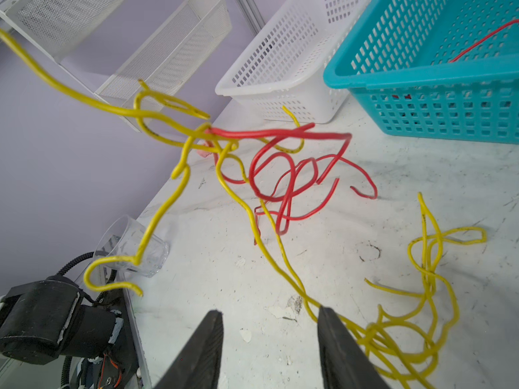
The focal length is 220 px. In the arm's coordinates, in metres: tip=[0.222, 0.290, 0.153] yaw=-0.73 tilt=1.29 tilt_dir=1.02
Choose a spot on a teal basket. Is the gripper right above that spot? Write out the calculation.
Teal basket: at (511, 94)
Spot straight below the gripper: (359, 367)
Gap right in the image: about 0.164 m
Gap up in the image: about 0.121 m
Image right, in the arm's axes = (cos(yaw), sin(yaw)) = (cos(-0.73), sin(-0.73)) = (0.745, -0.667)
Image up, in the arm's axes = (-sin(yaw), cos(yaw)) = (0.667, 0.745)
Move = gap right * image right + gap up * image up = 0.164 * (0.745, -0.667) + 0.121 * (0.667, 0.745) = (0.203, -0.019) m
Target = tip + move = (0.222, 0.290) + (0.203, -0.019) = (0.425, 0.271) m
Length of the move = sqrt(0.203^2 + (-0.019)^2) = 0.204 m
Lined up (within 0.02 m)? 0.204 >= 0.02, so no
